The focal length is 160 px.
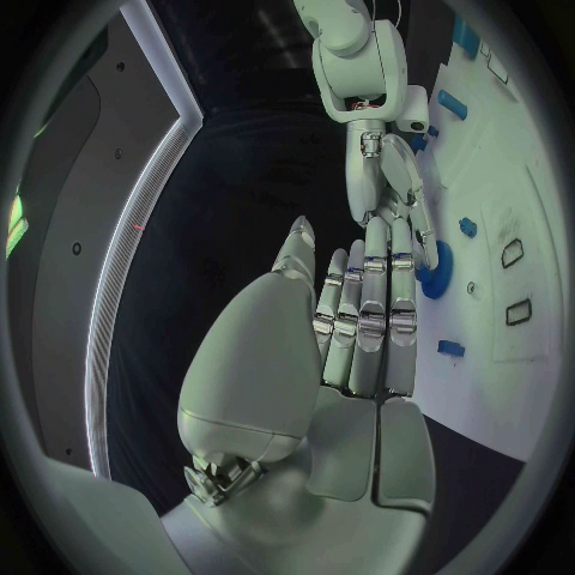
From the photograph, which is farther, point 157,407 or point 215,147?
point 215,147

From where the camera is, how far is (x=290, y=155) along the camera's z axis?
751 mm

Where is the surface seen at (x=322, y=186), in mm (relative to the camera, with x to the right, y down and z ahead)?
(151, -375, 689)

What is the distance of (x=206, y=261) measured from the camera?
0.710 meters

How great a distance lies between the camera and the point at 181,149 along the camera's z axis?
93.3 centimetres

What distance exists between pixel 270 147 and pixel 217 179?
33.3 centimetres

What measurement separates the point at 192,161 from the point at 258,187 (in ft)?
2.093

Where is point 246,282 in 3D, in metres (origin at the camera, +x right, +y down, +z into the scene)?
(-0.182, -0.017, 0.658)

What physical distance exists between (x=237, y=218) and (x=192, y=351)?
1.773 ft

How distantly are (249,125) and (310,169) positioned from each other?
56.5 centimetres

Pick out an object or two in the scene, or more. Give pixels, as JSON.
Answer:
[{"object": "blue gear-like wheel", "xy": [437, 272]}]

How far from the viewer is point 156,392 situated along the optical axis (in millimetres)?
603

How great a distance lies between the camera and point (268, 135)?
805 millimetres

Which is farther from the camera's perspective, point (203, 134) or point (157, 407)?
point (203, 134)

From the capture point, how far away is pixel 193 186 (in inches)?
32.72

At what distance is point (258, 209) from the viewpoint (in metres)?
0.717

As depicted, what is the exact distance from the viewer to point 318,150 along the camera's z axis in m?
0.733
